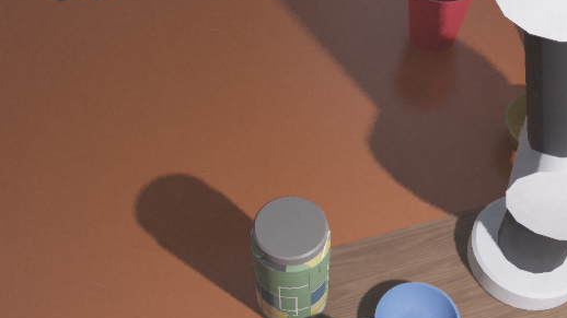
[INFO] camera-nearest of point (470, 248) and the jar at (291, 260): the jar at (291, 260)
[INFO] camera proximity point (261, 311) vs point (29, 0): point (261, 311)
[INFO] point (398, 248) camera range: 85 cm
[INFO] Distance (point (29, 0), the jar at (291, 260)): 63 cm
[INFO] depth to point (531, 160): 66 cm
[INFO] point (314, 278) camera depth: 72 cm
